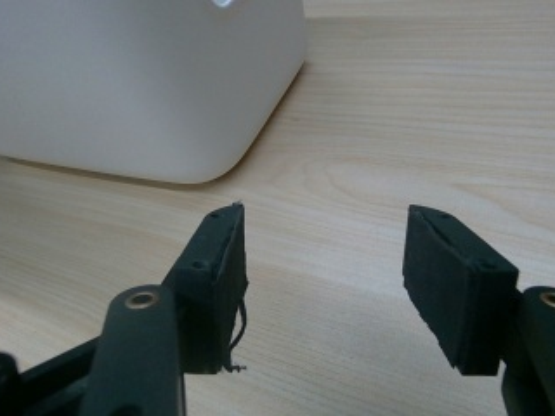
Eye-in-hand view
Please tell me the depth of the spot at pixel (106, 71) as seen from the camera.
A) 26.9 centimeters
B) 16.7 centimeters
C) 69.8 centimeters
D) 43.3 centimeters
B

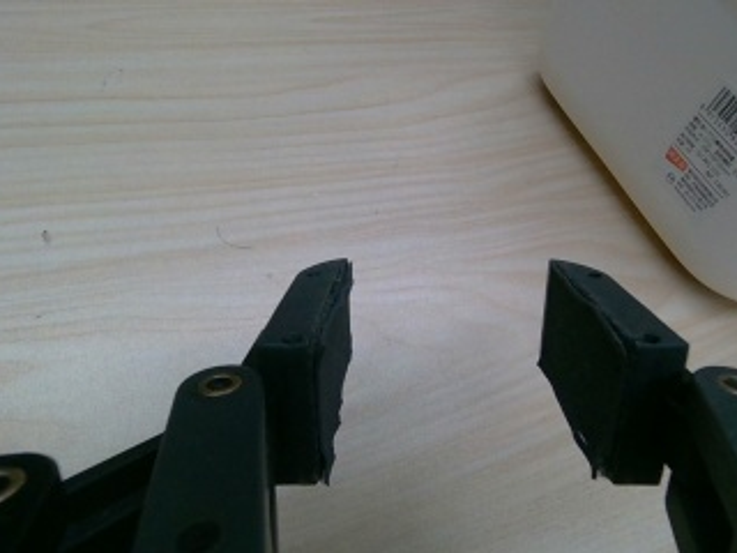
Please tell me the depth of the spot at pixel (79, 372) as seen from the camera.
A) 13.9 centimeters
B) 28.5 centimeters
A

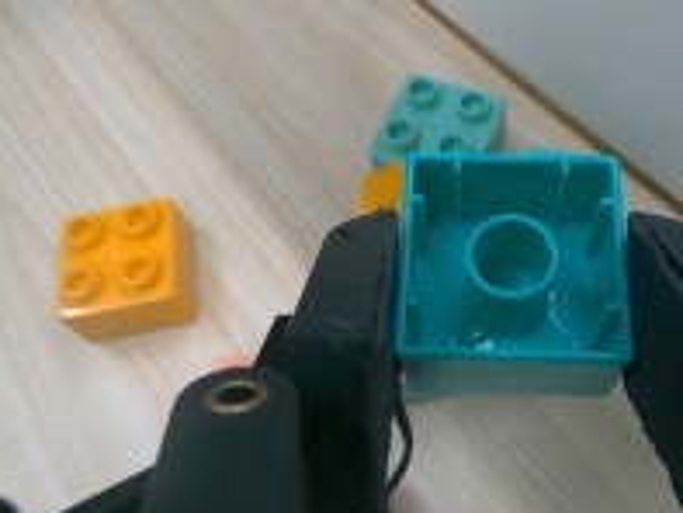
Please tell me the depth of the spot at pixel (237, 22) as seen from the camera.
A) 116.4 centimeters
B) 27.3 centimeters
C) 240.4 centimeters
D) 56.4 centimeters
B

